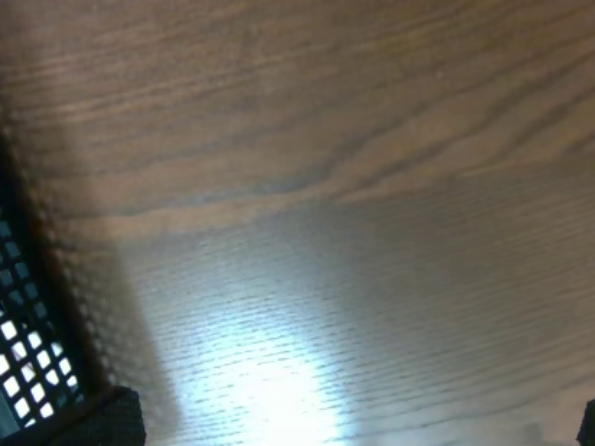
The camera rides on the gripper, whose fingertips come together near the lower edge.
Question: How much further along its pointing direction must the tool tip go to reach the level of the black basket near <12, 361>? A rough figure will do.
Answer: 12 centimeters.

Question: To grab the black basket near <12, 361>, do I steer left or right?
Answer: Looks like left.

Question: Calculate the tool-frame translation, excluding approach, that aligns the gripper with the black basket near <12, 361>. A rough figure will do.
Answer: You'd move 18 centimeters to the left and 8 centimeters down.

